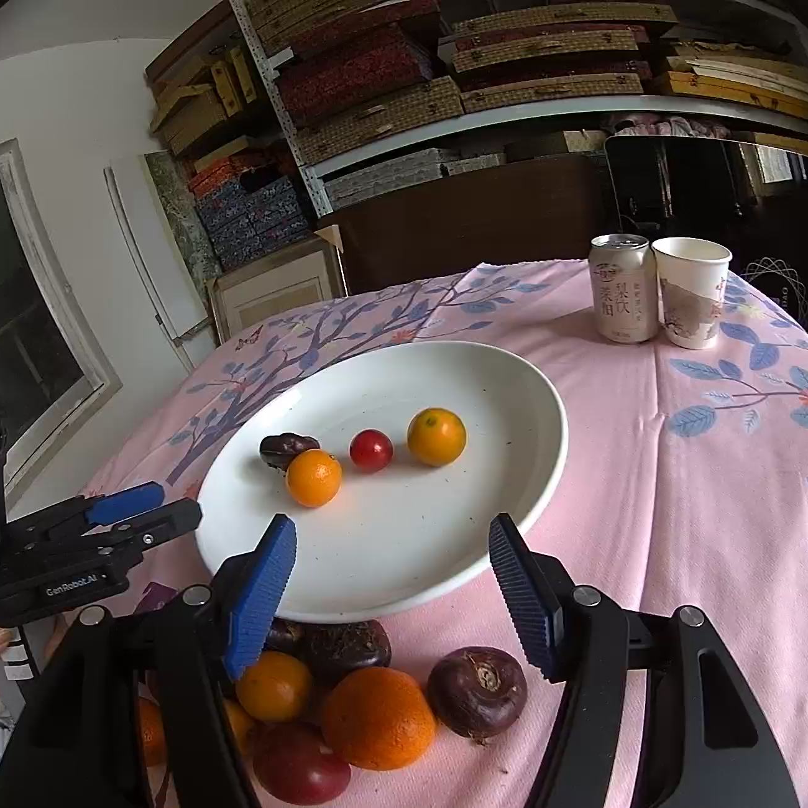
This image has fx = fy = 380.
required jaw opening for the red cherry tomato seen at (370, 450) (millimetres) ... 29
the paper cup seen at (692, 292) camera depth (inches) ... 9
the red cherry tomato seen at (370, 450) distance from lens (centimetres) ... 25
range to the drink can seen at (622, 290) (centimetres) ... 27
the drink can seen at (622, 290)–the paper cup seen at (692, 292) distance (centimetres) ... 6
